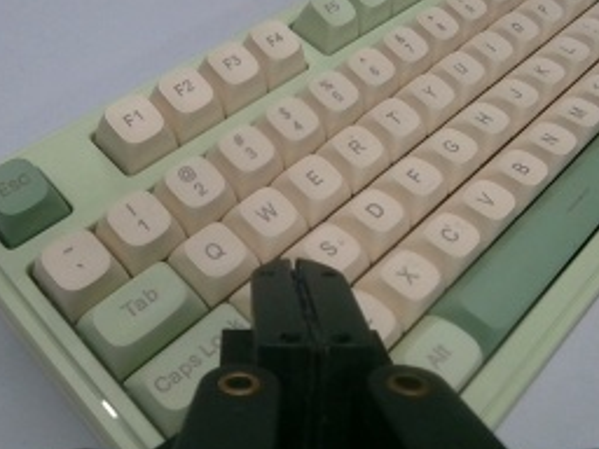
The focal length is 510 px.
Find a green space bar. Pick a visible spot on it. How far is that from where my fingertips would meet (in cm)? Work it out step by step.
Where the fingertips would meet: pixel (282, 307), depth ≈ 11.4 cm
Green space bar: pixel (485, 302), depth ≈ 13.0 cm
Forward = object depth - fingertip depth = 13.0 - 11.4 = 1.6 cm
Right of the fingertips ≈ 5.4 cm
Down from the fingertips ≈ 0.0 cm
Straight-line distance = √(forward² + right² + down²) = √(1.6² + 5.4² + 0.0²) = 5.6 cm
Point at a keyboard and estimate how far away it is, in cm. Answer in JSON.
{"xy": [448, 143], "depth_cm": 15.6}
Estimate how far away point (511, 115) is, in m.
0.17
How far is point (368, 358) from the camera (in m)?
0.08
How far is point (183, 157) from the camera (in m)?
0.15
